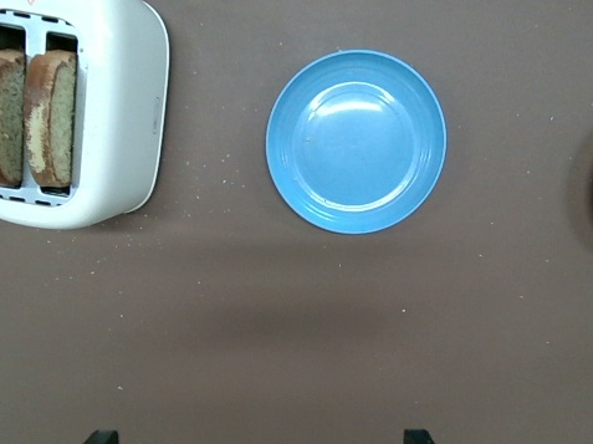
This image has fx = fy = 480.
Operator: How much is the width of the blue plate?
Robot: 7.8in.
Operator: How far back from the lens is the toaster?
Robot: 14.6in.
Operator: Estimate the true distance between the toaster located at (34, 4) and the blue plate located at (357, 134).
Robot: 12.9in.
